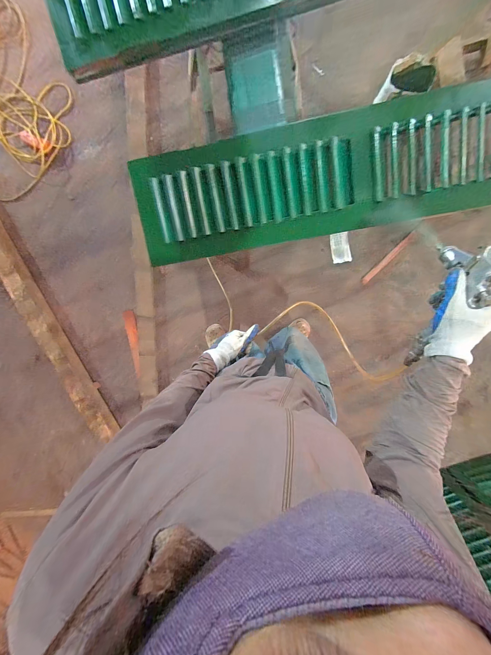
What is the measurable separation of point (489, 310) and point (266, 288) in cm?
104.3

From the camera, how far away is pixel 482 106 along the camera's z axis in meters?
0.54

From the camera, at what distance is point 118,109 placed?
117.9cm

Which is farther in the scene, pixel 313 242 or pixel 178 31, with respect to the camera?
pixel 313 242

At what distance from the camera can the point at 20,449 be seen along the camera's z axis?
5.125 feet

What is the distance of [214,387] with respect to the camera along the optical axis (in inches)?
17.46

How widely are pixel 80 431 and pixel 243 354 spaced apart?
1.64 m

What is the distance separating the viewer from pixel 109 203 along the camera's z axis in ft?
4.29

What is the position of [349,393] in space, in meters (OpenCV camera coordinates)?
(0.584, 0.369, 1.300)

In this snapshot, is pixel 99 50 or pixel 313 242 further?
pixel 313 242

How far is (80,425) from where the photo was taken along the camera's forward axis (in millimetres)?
1608

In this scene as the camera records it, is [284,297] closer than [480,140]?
No

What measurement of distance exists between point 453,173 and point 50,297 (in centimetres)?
192.4

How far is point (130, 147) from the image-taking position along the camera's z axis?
1.22 meters

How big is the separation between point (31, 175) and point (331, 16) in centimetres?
165.2

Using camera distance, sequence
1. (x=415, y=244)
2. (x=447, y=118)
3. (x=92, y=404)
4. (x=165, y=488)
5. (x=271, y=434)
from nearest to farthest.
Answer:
1. (x=165, y=488)
2. (x=271, y=434)
3. (x=447, y=118)
4. (x=415, y=244)
5. (x=92, y=404)

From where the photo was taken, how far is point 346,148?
58.4cm

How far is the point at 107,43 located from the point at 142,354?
1230 millimetres

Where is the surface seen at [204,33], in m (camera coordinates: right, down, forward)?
(-0.105, -0.747, 0.590)

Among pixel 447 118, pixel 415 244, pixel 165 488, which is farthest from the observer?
pixel 415 244

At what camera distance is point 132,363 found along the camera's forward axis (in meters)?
1.50

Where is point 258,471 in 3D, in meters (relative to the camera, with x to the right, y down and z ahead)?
(0.012, 0.140, 0.225)

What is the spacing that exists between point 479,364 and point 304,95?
6.330 feet
